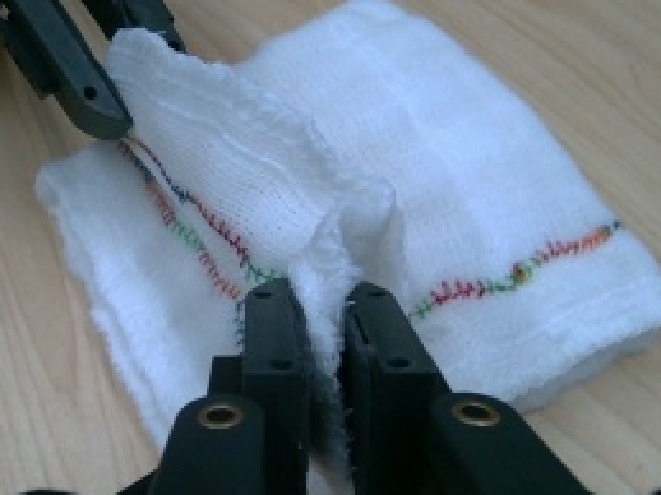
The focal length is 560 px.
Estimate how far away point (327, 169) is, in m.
0.100
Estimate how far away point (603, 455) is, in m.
0.137
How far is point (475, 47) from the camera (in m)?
0.223
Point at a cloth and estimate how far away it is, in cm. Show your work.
Location: (442, 172)
Endpoints: (123, 380), (514, 93)
Apparent span = sqrt((514 - 123)**2 + (380 - 93)**2) = 485 px
Actual span ~ 13.3 cm
Distance from the camera = focal length * actual span / apparent span = 560 * 13.3 / 485 = 15.4 cm
